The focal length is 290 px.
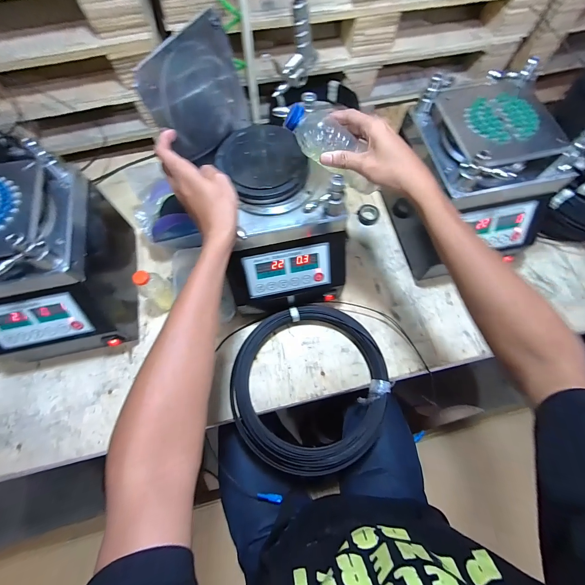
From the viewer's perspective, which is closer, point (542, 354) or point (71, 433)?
point (542, 354)

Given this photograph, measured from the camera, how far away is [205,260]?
0.34 m

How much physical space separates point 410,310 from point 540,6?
38.45 inches

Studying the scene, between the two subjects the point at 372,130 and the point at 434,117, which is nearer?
the point at 372,130

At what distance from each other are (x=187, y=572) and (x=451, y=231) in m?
0.41

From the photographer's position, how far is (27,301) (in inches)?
18.93

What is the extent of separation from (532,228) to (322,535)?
651mm

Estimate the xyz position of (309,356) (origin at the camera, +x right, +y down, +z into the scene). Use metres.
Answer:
(0.037, 0.135, 0.617)

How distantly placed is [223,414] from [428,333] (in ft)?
1.52

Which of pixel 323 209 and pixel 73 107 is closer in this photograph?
pixel 323 209

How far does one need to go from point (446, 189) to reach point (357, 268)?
0.831 ft

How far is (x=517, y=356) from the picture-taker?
0.32 meters

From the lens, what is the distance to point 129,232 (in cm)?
70.7

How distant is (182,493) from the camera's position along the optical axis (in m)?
0.24

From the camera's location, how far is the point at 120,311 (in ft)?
2.13

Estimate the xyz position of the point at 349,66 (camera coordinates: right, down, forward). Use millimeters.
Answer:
(165, -655, 828)

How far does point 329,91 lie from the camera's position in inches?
35.13

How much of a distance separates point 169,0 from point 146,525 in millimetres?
917

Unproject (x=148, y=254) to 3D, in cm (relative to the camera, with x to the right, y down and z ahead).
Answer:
(-35.3, -9.4, 71.3)

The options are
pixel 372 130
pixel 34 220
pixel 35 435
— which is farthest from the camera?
pixel 35 435

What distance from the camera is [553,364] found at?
0.29 metres

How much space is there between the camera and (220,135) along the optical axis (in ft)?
1.57

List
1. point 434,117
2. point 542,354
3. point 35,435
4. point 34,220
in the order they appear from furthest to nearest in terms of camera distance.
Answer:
point 35,435, point 434,117, point 34,220, point 542,354
